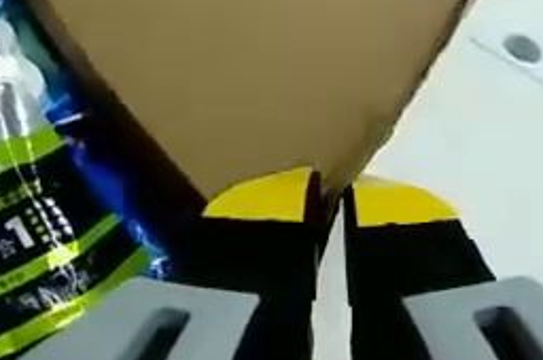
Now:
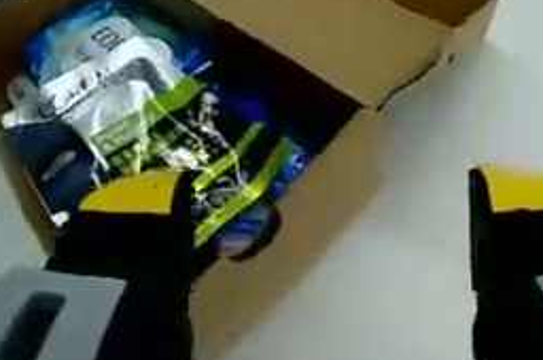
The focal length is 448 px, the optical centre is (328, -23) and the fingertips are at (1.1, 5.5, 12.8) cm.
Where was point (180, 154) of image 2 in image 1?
[14, 224]
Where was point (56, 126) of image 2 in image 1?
out of view
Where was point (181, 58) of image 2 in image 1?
[51, 97]
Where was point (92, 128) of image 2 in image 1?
out of view
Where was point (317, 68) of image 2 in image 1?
[181, 162]
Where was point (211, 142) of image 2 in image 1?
[53, 221]
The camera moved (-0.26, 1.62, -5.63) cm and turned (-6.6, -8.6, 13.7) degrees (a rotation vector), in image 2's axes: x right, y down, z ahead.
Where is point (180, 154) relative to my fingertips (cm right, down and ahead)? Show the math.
Match in image 1: (14, 224)
Lens distortion: too large to triangulate
Depth ≈ 20.9 cm
Right of the camera ≈ -7.7 cm
Down from the camera ≈ 9.1 cm
Offset = (right, down, depth) - fingertips = (-7.7, 9.1, 20.9) - (1.1, 5.5, 12.8) = (-8.8, 3.6, 8.1) cm
Between the fingers? no
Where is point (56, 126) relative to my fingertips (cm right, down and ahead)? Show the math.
Match in image 1: out of view, so can't triangulate
Depth ≈ 22.0 cm
Right of the camera ≈ -16.2 cm
Down from the camera ≈ 8.8 cm
Offset = (right, down, depth) - fingertips = (-16.2, 8.8, 22.0) - (1.1, 5.5, 12.8) = (-17.3, 3.3, 9.2) cm
Between the fingers? no
